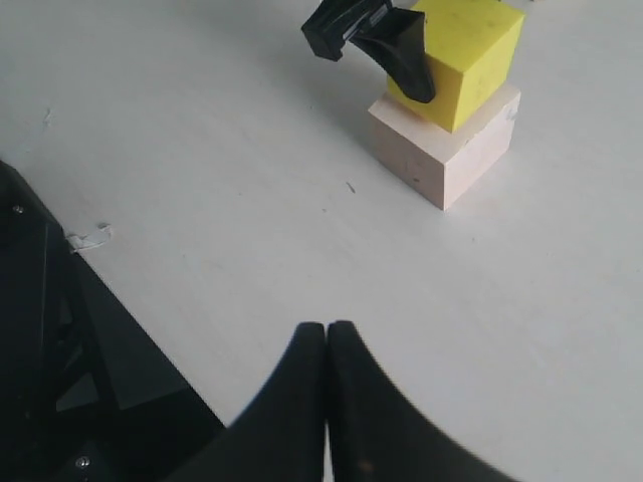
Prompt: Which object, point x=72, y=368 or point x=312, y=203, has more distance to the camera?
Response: point x=72, y=368

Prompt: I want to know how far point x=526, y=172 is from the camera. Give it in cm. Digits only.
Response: 41.8

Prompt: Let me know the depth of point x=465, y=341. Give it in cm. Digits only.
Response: 37.4

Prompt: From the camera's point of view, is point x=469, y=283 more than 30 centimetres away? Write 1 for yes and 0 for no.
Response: 1

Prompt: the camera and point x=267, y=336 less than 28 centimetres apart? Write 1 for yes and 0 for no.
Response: 0

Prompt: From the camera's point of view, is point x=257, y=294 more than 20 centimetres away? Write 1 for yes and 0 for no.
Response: 1

